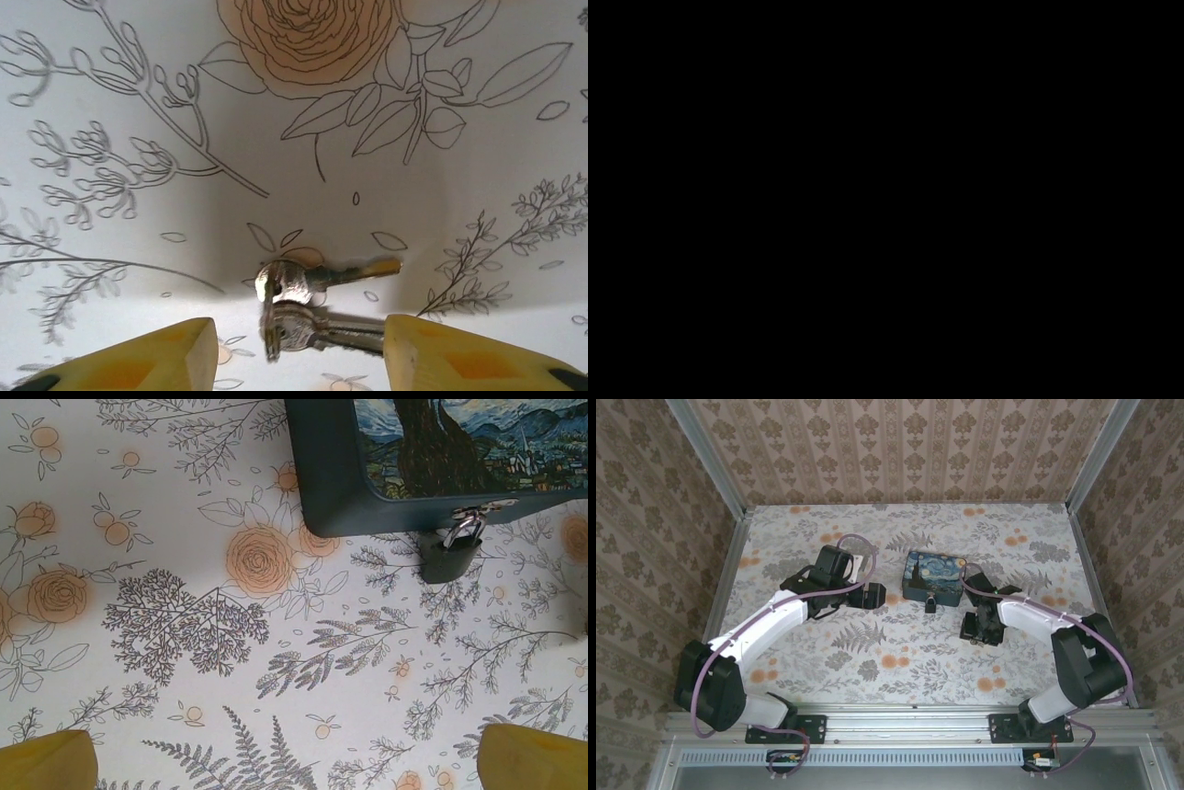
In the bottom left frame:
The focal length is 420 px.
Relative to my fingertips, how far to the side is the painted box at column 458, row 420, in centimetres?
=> 8.6 right
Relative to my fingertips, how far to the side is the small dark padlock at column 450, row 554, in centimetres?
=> 9.9 right
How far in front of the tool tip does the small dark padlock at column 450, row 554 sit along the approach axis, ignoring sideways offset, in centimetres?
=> 16.5
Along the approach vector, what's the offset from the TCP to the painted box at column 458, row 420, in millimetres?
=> 151
